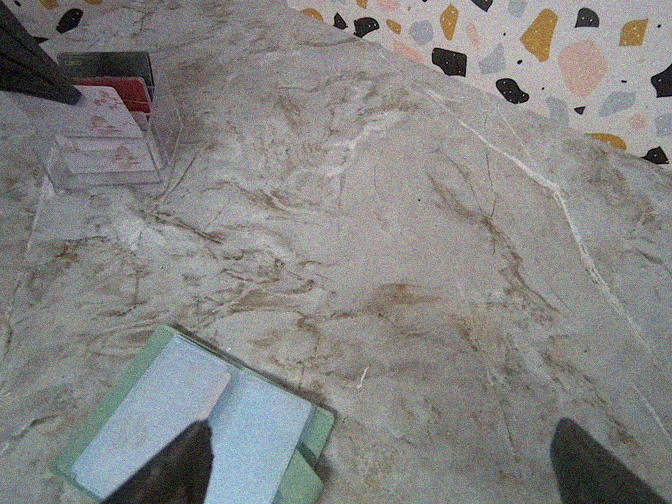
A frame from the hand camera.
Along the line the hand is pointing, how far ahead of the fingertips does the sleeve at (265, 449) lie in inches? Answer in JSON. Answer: {"result_in": 3.5}
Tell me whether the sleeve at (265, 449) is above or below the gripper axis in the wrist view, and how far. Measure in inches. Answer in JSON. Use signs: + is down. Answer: {"down_in": 5.3}
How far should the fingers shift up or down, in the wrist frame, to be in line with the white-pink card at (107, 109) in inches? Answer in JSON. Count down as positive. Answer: {"down_in": -1.7}
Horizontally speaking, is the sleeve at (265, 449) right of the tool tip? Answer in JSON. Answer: {"result": false}
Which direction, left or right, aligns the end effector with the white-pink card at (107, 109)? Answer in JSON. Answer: {"result": "left"}
